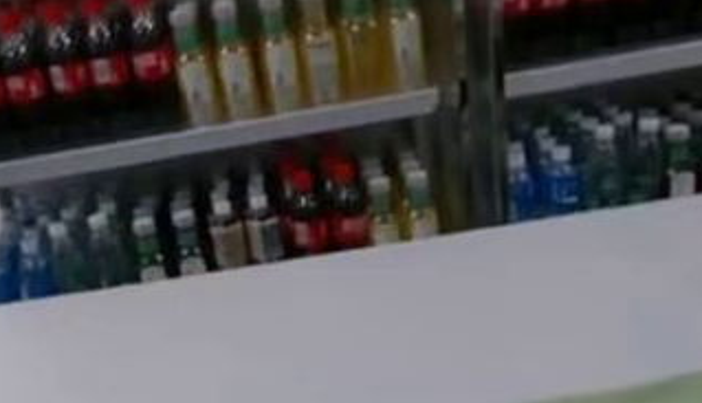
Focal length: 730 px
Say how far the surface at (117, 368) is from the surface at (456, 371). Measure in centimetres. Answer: 19.0
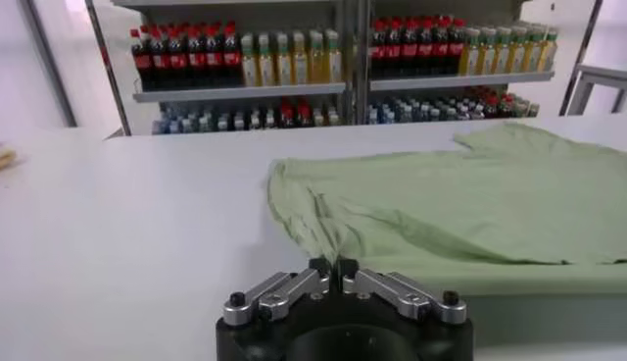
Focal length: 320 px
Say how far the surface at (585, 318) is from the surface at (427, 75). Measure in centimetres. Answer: 135.6
